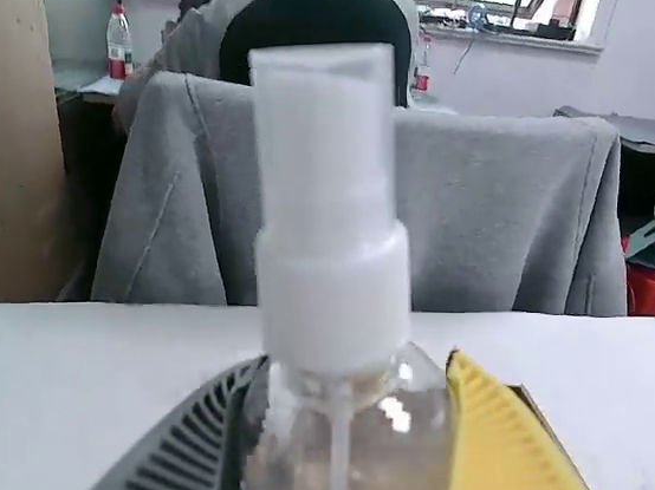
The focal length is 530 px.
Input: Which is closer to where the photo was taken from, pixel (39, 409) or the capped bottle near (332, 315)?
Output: capped bottle near (332, 315)
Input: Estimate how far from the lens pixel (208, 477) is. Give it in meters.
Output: 0.118
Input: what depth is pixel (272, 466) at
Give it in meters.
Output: 0.129
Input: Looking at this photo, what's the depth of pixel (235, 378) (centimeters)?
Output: 14.9
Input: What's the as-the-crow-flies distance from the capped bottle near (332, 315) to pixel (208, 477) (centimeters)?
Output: 4.5
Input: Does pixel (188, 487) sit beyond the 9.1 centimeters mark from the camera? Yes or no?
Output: yes
